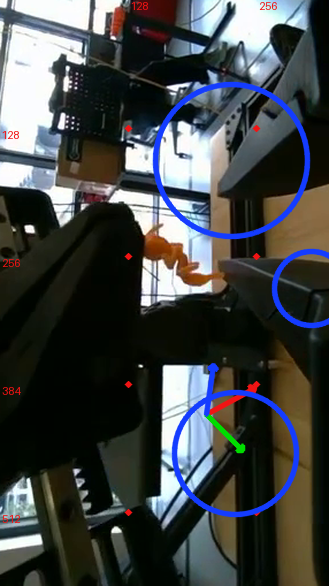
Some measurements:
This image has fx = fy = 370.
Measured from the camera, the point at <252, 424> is 536 mm away.
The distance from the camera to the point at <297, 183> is 89 mm.
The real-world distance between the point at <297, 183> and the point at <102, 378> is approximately 84 mm.
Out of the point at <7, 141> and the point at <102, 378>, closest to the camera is the point at <102, 378>.
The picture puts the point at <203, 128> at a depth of 2936 mm.
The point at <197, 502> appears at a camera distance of 492 mm.
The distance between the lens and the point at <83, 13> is 3712 mm.
